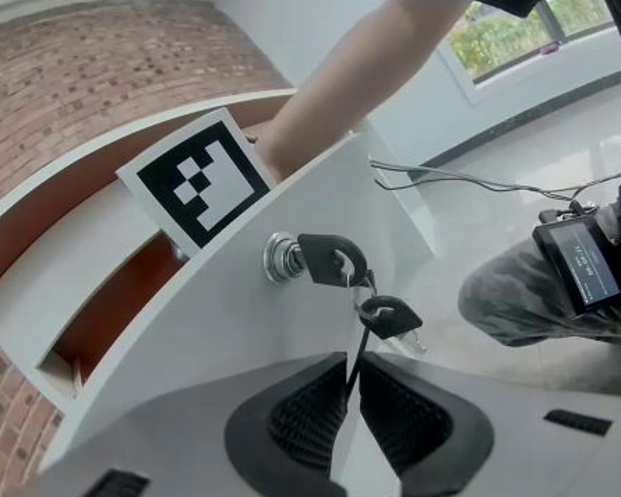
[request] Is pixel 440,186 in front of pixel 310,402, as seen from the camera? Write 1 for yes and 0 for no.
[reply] 0
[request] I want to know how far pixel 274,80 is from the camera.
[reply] 144.3 centimeters.
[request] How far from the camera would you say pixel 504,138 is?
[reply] 100.1 centimeters.
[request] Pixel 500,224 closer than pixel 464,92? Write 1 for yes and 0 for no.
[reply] 1
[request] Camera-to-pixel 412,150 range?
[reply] 149.6 centimeters.
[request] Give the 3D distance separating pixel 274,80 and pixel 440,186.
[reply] 151.6 centimeters.
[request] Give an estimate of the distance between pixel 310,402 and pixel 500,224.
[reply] 93.5 centimeters.
